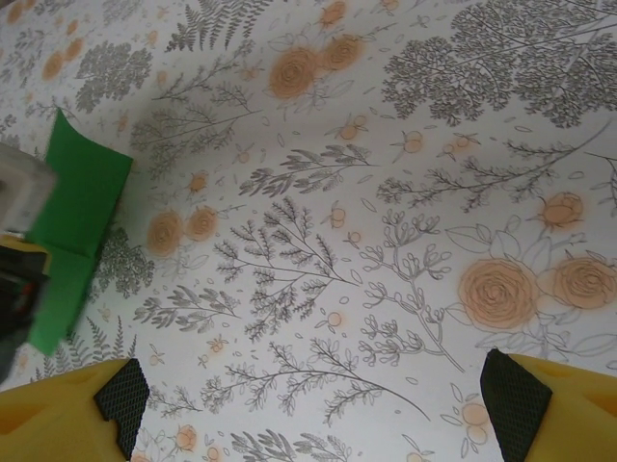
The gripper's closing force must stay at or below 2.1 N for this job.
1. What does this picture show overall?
A gripper with yellow fingers is over a pale surface printed with grey plants and peach flowers, with a green folded item and a blurry grey, white and black object at the left.
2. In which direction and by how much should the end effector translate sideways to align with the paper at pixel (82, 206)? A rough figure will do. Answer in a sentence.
Seen from the wrist camera, the paper at pixel (82, 206) is offset from the fingertips by 22 cm left.
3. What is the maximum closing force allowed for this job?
The maximum closing force allowed is 2.1 N.
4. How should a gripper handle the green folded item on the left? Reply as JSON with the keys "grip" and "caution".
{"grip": "pinch one raised edge lightly", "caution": "avoid squeezing hard, as it looks thin and could bend or crease"}
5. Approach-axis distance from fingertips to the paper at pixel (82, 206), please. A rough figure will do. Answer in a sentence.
For the fingertips to be even with the paper at pixel (82, 206), the arm must advance 27 cm.
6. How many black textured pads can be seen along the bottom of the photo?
Two pads
